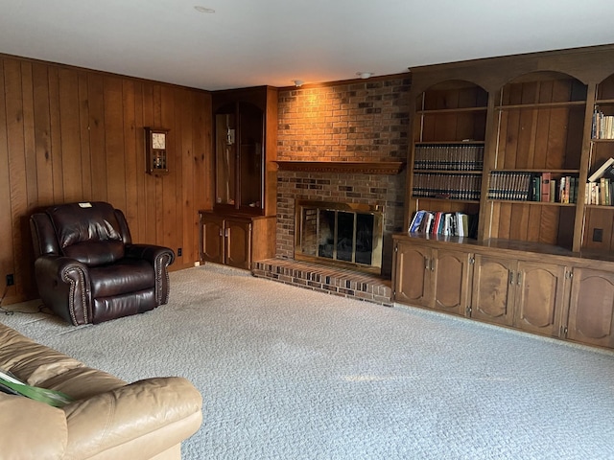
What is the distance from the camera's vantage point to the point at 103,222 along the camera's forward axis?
464 centimetres

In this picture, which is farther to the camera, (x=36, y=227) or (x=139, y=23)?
(x=36, y=227)

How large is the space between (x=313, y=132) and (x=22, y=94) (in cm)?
309

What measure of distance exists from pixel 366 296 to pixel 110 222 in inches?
109

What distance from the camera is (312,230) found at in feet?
19.2

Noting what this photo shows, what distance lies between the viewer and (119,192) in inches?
210

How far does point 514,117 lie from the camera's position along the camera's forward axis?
4.32 meters

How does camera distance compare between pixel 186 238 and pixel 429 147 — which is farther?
pixel 186 238

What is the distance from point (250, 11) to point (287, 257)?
11.9 feet

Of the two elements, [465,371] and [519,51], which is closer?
[465,371]

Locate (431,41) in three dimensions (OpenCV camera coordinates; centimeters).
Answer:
(97, -147, 357)

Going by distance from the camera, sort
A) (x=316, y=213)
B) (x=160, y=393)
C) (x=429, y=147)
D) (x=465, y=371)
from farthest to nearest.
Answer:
(x=316, y=213) → (x=429, y=147) → (x=465, y=371) → (x=160, y=393)

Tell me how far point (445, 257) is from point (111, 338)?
2.99m

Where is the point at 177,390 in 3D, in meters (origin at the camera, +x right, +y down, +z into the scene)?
(-0.43, 0.53, 1.52)

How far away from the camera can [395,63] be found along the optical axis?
4.39 m

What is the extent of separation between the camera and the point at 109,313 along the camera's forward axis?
4008mm

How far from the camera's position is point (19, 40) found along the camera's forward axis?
12.4 feet

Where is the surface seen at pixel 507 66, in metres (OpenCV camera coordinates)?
(1.76, -1.44, 4.04)

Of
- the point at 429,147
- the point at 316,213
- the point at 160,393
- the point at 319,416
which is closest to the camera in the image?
the point at 160,393

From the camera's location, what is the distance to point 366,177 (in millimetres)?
5270

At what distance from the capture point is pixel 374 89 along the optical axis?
5105mm

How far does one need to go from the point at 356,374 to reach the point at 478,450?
3.22 ft

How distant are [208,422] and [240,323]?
160 cm
